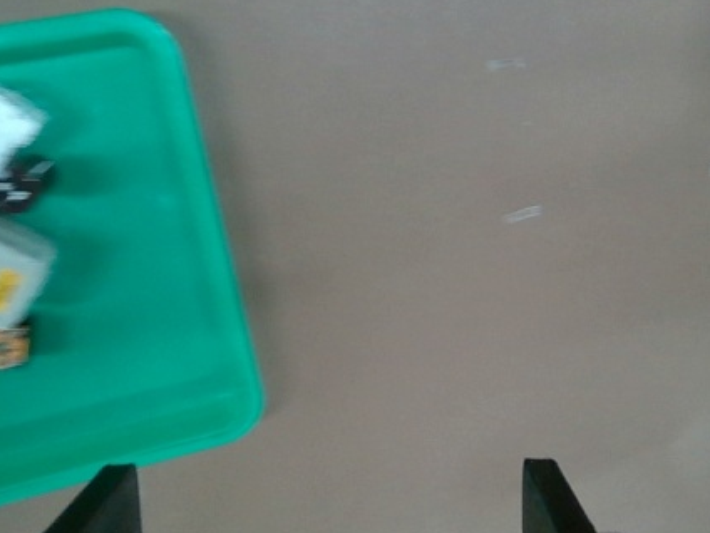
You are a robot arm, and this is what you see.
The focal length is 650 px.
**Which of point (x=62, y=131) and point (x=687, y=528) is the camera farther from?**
Point (x=687, y=528).

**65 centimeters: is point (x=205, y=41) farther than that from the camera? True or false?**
False.

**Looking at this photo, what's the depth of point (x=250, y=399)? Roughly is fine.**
53 centimeters.

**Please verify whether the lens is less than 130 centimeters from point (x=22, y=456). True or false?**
True.

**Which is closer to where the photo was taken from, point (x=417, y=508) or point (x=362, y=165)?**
Point (x=362, y=165).

